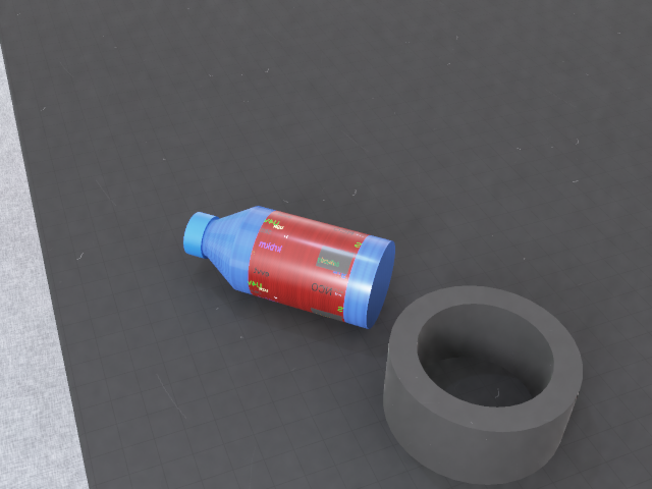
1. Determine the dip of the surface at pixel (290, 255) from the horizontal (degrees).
40°
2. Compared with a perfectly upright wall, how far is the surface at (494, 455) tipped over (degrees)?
0°
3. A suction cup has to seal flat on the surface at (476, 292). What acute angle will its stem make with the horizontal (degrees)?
90°
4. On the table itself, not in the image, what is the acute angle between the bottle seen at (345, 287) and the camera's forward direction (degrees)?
70°
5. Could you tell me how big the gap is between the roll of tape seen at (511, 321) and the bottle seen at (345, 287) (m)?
0.024 meters
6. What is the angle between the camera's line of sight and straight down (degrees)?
49°
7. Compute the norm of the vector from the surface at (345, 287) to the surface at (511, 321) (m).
0.101 meters
